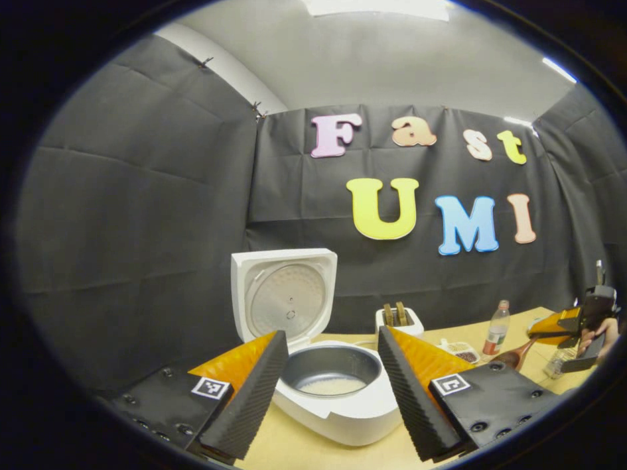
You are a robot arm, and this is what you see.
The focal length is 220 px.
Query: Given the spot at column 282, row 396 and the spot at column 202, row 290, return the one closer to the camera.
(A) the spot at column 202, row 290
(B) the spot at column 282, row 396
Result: (B) the spot at column 282, row 396
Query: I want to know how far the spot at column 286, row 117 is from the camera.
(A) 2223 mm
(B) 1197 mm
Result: (B) 1197 mm
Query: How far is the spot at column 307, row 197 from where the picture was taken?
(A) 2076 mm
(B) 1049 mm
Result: (B) 1049 mm
